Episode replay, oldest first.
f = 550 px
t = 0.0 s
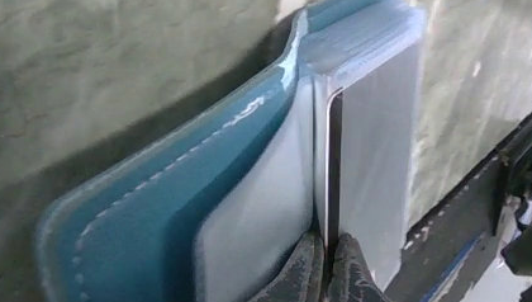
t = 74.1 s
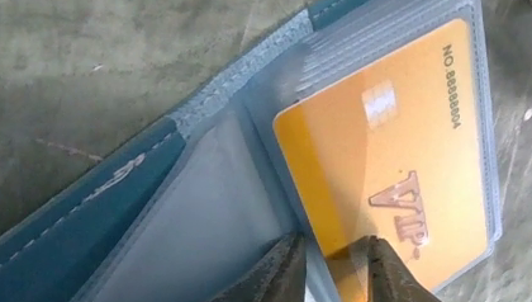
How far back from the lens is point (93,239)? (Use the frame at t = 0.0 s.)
104 millimetres
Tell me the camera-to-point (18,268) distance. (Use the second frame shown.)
106 millimetres
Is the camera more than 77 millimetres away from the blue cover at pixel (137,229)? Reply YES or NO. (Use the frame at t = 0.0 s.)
YES
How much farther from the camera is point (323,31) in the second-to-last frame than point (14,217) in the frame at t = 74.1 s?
34 millimetres
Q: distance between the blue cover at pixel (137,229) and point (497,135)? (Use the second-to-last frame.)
324 millimetres
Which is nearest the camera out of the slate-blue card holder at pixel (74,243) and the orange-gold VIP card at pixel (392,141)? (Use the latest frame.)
the slate-blue card holder
